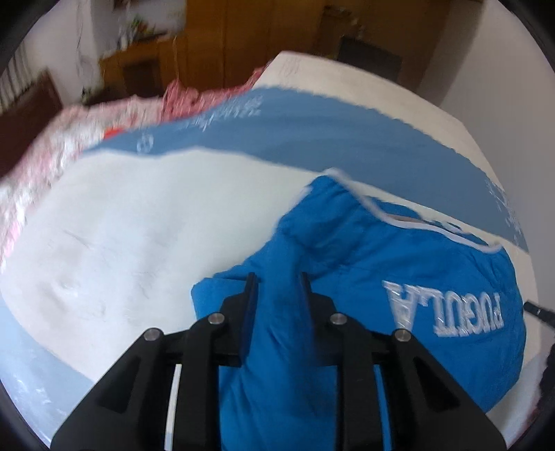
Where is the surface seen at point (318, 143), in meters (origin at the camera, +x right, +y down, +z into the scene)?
(0.062, -0.136, 0.310)

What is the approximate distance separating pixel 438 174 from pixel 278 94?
386 millimetres

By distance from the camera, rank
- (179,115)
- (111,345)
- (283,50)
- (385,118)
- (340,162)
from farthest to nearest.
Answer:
(283,50)
(179,115)
(385,118)
(340,162)
(111,345)

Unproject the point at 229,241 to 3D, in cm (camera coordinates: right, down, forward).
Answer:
(-4.9, 1.1, 20.7)

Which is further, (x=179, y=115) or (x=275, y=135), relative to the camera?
(x=179, y=115)

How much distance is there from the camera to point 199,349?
2.41 inches

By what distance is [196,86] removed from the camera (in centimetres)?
156.7

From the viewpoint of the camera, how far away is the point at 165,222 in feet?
0.69

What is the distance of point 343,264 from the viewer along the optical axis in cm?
18.9

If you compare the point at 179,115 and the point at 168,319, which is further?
the point at 179,115

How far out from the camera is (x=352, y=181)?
27.5 cm

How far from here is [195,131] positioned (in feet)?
0.96

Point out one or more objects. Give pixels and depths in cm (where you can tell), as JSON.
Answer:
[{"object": "bright blue padded jacket", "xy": [399, 271], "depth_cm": 18.7}, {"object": "pink floral quilt", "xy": [52, 139]}]

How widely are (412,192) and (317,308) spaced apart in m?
0.30

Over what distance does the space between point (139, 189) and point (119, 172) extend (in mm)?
63

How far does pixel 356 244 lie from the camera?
0.628 feet

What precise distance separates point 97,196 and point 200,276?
0.652ft

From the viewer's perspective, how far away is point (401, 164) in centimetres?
32.6
